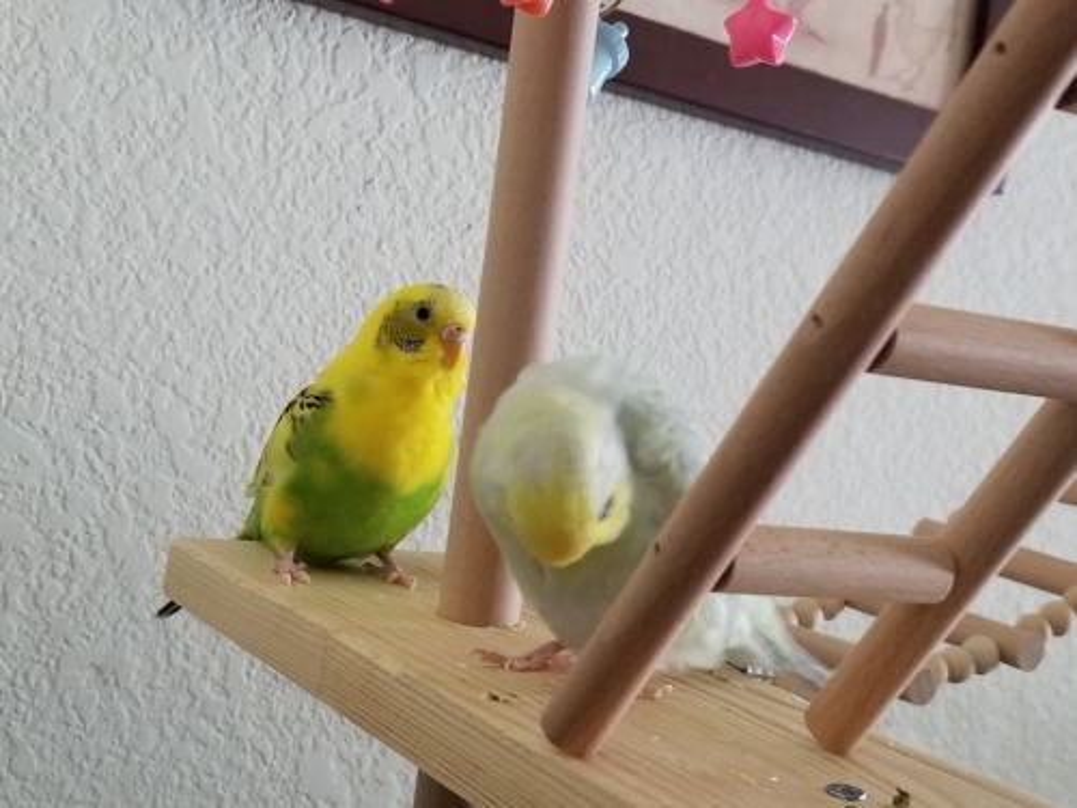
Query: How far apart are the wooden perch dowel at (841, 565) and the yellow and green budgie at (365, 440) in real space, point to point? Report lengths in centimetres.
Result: The real-world distance between the wooden perch dowel at (841, 565) and the yellow and green budgie at (365, 440) is approximately 21.1 cm.
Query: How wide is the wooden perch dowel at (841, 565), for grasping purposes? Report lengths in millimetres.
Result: Side to side, the width of the wooden perch dowel at (841, 565) is about 14 mm.
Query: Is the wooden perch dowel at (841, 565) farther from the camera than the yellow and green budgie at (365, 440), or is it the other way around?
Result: Between the wooden perch dowel at (841, 565) and the yellow and green budgie at (365, 440), the more distant from the lens is the yellow and green budgie.
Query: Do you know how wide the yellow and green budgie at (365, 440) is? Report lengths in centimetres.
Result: To grasp the yellow and green budgie at (365, 440), the gripper must open about 5.2 cm.
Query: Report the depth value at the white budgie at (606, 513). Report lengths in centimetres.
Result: The distance from the camera to the white budgie at (606, 513) is 47.9 cm.
